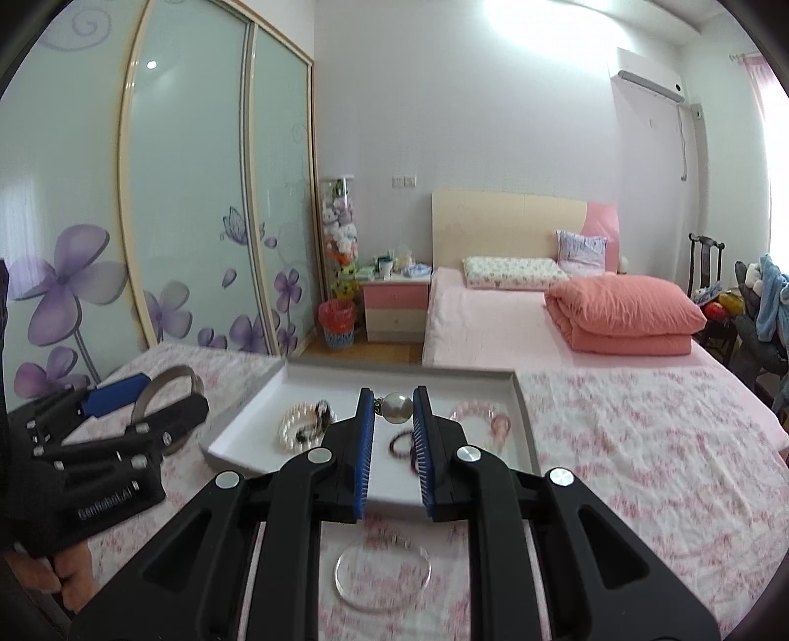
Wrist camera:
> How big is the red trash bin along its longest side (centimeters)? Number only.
34.9
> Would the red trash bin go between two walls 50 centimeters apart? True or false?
True
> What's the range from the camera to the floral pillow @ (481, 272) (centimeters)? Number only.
175.8
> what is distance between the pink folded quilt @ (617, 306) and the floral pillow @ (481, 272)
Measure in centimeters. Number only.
91.7
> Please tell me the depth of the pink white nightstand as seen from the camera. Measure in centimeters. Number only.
204.5
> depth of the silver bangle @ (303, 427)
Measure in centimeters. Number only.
32.7
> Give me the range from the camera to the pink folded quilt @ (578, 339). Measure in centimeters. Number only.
103.5
